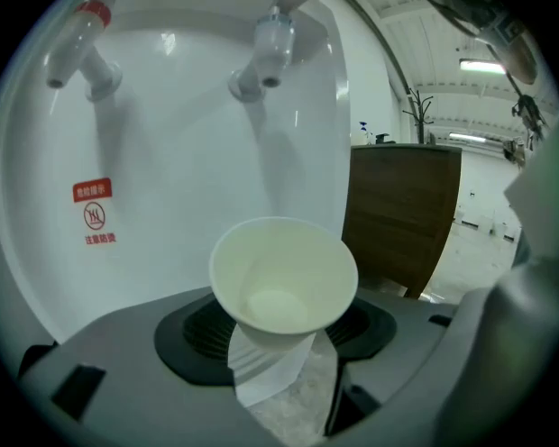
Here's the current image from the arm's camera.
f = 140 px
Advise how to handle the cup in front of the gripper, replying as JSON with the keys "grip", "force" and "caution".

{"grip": "around the sides, below the rim", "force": "light", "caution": "keep it upright and avoid squeezing the thin walls"}

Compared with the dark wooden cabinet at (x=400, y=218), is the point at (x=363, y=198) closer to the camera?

nope

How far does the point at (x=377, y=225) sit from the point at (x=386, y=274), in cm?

23.4 centimeters

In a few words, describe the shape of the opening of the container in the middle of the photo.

Round, with a thin rim

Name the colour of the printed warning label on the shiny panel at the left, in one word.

Red

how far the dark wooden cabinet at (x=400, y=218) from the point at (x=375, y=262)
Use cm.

23.7 centimeters

